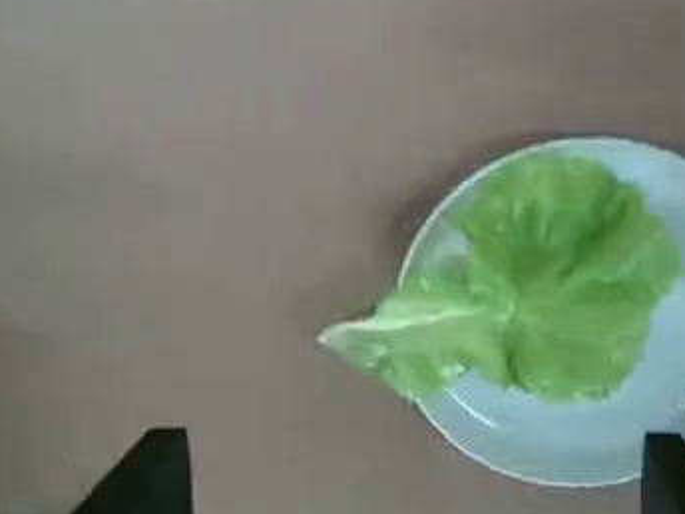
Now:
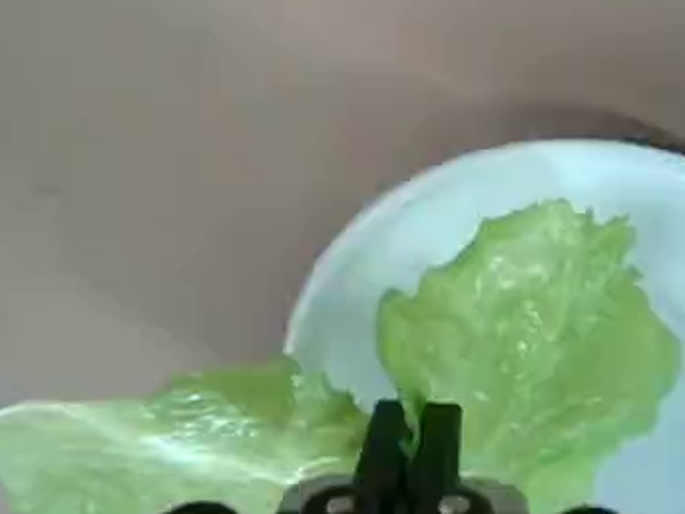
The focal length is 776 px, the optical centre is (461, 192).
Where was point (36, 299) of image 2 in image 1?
[217, 407]
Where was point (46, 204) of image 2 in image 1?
[204, 339]
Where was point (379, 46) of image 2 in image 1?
[373, 152]
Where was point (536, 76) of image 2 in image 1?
[470, 130]
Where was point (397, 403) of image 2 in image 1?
on the gripper
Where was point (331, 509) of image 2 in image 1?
on the gripper
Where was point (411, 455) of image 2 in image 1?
on the gripper
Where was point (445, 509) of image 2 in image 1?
on the gripper
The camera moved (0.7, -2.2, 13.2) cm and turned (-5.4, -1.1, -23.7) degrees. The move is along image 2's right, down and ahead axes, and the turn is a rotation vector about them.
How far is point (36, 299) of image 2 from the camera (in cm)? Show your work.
Match in image 1: (217, 407)
Lens distortion: small
Without the rotation = (217, 407) rotated by (5.4, 1.1, 23.7) degrees = (187, 221)
Shift in x = 187 - 36 = 151 px
Pixels from centre = 187 - 461 = -274 px
Depth = (focal length * move right - pixels from centre * move ahead) / shift = (776 * 0.7 - (-274) * 13.2) / 151 = (543.2 - (-3616.8)) / 151 = 4160 / 151 = 27.5 cm
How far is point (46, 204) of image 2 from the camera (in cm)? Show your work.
Match in image 1: (204, 339)
Lens distortion: small
Without the rotation = (204, 339) rotated by (5.4, 1.1, 23.7) degrees = (200, 155)
Shift in x = 200 - 46 = 154 px
Pixels from centre = 200 - 461 = -261 px
Depth = (focal length * move right - pixels from centre * move ahead) / shift = (776 * 0.7 - (-261) * 13.2) / 154 = (543.2 - (-3445.2)) / 154 = 3988.4 / 154 = 25.9 cm
